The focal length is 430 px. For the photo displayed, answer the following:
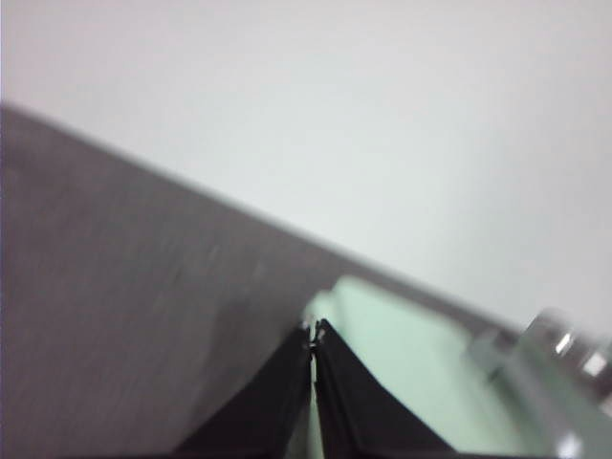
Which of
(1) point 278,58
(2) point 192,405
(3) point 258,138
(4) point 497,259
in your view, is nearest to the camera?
(2) point 192,405

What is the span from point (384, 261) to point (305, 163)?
0.779 feet

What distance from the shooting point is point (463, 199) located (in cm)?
77.0

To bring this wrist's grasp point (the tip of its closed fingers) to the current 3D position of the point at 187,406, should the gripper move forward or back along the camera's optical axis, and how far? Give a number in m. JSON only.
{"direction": "forward", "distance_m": 0.190}

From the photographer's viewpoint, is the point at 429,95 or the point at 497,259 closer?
the point at 429,95

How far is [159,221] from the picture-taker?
1.803 ft

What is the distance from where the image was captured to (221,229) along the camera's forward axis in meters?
0.620

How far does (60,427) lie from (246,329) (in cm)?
19.5

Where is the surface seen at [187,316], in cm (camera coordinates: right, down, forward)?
(-11.9, 8.3, 41.3)

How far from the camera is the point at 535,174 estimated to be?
76.4 cm

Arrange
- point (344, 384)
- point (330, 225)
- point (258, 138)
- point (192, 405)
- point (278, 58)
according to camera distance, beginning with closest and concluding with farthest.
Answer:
point (344, 384) < point (192, 405) < point (278, 58) < point (258, 138) < point (330, 225)

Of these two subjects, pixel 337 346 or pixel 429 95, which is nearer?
pixel 337 346

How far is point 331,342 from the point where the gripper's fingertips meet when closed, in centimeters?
3.0

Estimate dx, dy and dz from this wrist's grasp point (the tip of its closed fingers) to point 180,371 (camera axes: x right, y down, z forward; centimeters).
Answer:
(-10.7, 8.7, 21.7)

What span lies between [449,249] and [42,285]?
65.3cm

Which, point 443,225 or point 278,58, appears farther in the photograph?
point 443,225

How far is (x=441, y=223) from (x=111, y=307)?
580 millimetres

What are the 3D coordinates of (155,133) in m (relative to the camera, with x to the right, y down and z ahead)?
(-0.247, -0.152, 0.682)

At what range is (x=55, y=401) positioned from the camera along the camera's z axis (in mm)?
277

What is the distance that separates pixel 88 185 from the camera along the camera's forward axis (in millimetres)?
547

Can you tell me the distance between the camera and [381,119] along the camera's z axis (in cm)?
70.4

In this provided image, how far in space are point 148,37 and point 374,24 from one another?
0.330 metres

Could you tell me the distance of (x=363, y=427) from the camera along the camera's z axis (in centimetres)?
7.1

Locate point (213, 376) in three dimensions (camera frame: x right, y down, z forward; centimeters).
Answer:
(-8.3, 12.2, 36.2)

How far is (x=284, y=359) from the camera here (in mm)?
96

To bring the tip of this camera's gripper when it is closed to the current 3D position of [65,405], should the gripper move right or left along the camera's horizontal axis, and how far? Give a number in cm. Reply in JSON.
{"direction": "left", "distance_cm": 15.8}

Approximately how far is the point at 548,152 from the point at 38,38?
0.816 meters
